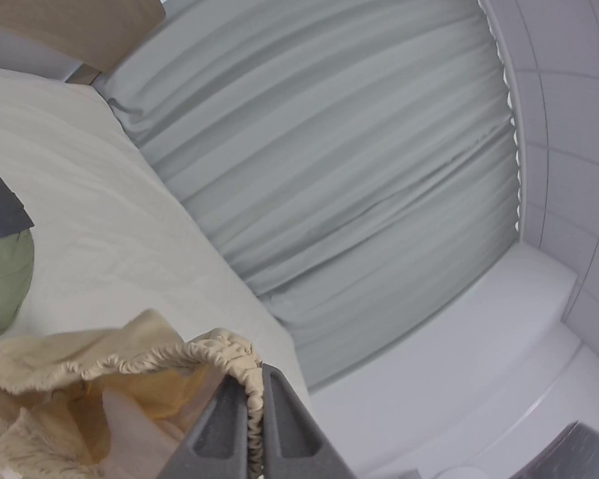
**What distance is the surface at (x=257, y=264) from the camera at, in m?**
Its depth is about 1.402 m.

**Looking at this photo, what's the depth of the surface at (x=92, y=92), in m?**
It's 0.647 m away.

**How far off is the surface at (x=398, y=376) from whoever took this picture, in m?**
Roughly 1.819 m.

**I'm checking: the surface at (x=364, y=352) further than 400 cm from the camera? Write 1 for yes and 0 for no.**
0

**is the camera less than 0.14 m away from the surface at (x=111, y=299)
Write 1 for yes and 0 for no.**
0

